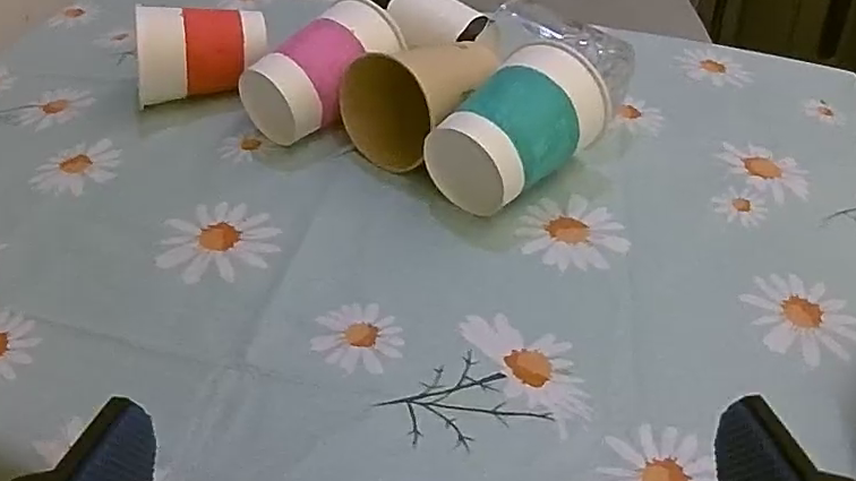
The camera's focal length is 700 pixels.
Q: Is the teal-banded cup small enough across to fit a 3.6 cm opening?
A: Nope
